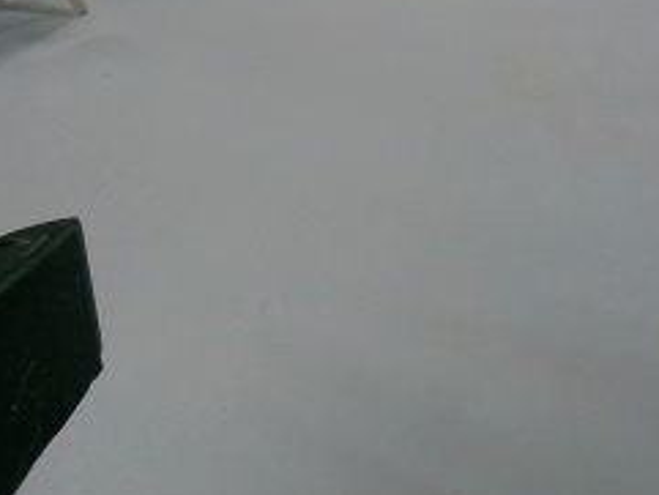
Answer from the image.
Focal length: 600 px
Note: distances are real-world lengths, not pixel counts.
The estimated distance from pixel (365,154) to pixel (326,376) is 11 cm.
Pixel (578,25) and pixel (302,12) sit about 18 cm from each other.
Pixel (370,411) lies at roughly 17 cm from the camera.
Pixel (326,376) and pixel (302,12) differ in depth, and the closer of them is pixel (326,376).
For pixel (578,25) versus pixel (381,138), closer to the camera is pixel (381,138).
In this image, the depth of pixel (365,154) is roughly 26 cm.
